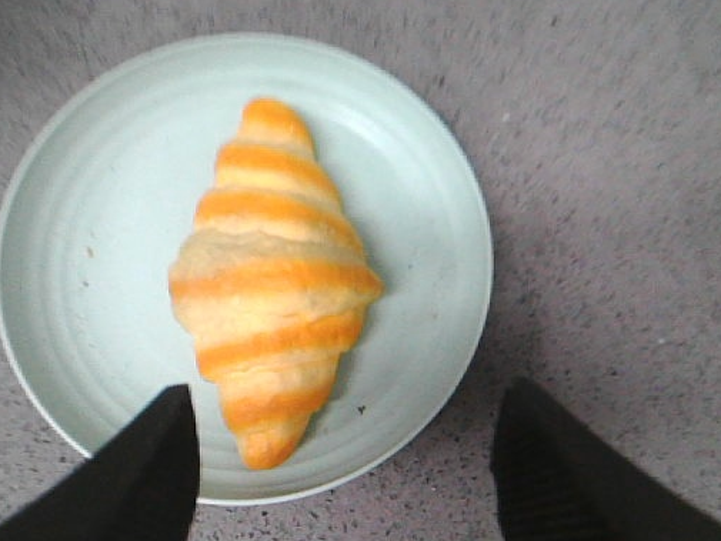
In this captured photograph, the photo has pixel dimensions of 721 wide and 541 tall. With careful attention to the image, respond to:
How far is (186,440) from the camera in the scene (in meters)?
0.10

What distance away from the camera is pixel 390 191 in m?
0.32

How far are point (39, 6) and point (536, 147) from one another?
0.25 meters

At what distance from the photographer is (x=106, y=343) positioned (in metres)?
0.29

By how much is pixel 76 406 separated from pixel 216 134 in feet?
0.43

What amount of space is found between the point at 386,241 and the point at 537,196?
77 millimetres

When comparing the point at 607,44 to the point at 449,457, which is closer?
the point at 449,457

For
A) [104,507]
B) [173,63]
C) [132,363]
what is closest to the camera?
[104,507]

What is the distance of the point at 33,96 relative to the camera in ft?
1.06

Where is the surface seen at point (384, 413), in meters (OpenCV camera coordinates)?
(0.010, 0.059, 0.296)

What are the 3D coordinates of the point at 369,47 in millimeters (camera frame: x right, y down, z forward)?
(4, -110, 345)

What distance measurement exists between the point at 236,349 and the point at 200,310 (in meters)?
0.02

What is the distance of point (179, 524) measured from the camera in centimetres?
10.0

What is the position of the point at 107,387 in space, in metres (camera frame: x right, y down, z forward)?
(-0.103, 0.048, 0.288)

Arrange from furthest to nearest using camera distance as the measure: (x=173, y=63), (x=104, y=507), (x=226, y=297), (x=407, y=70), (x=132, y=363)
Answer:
(x=407, y=70) → (x=173, y=63) → (x=132, y=363) → (x=226, y=297) → (x=104, y=507)

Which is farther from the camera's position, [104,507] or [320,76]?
[320,76]

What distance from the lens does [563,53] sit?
1.161 ft

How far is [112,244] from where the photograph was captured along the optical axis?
0.30 meters

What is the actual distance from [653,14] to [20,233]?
32.2 cm

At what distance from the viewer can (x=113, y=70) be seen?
1.020ft

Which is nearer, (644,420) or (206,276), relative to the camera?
(206,276)

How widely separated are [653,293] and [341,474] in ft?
0.53

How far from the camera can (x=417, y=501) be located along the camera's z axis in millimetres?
292
